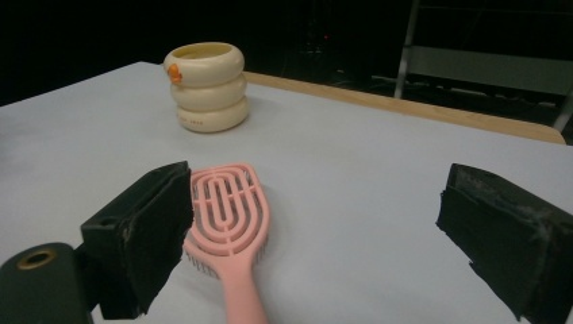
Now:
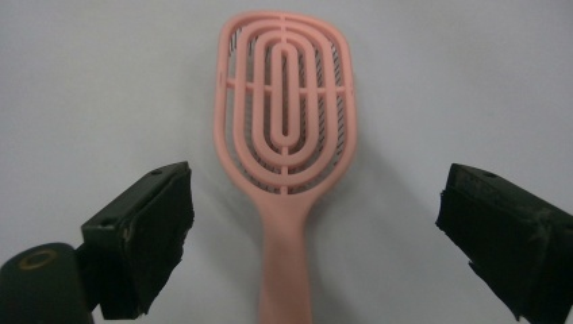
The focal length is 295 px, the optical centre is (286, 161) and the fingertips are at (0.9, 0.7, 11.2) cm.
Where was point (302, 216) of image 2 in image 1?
[248, 264]
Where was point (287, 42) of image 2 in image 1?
[216, 177]
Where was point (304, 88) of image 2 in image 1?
[231, 194]
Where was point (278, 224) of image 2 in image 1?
[232, 272]
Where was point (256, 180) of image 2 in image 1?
[211, 252]
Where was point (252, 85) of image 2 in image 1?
[197, 201]
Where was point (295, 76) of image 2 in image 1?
[224, 190]
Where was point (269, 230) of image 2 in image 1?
[226, 278]
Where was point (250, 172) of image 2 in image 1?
[206, 248]
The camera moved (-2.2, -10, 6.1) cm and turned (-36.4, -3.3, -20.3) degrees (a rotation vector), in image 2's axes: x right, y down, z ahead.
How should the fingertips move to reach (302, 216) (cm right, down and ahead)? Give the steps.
In image 1: (248, 264)
Lens distortion: small
Corrected for the turn = (248, 264) rotated by (36.4, 3.3, 20.3) degrees = (266, 57)
Parallax in y = 57 - 216 = -159 px
Pixels from centre = 57 - 161 = -104 px
Depth = (focal length * move down - pixels from centre * move ahead) / parallax = (295 * (-10) - (-104) * 6.1) / (-159) = (-2950 - (-634.4)) / (-159) = -2315.6 / (-159) = 14.6 cm
Right of the camera = (x - centre x) * depth / focal length = (302 - 286) * 14.6 / 295 = 0.8 cm
Down from the camera = (y - centre y) * depth / focal length = (216 - 161) * 14.6 / 295 = 2.7 cm
From the fingertips = (right, down, depth) - fingertips = (0.8, 2.7, 14.6) - (0.9, 0.7, 11.2) = (-0.1, 2.0, 3.4) cm
Between the fingers? no
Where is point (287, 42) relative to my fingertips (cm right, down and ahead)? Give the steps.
In image 1: (216, 177)
Lens distortion: small
Corrected for the turn = (216, 177) rotated by (36.4, 3.3, 20.3) degrees = (258, -58)
Parallax in y = -58 - 42 = -100 px
Pixels from centre = -58 - 161 = -219 px
Depth = (focal length * move down - pixels from centre * move ahead) / parallax = (295 * (-10) - (-219) * 6.1) / (-100) = (-2950 - (-1335.9)) / (-100) = -1614.1 / (-100) = 16.1 cm
Right of the camera = (x - centre x) * depth / focal length = (287 - 286) * 16.1 / 295 = 0.1 cm
Down from the camera = (y - centre y) * depth / focal length = (42 - 161) * 16.1 / 295 = -6.5 cm
From the fingertips = (right, down, depth) - fingertips = (0.1, -6.5, 16.1) - (0.9, 0.7, 11.2) = (-0.8, -7.2, 4.9) cm
Between the fingers? no
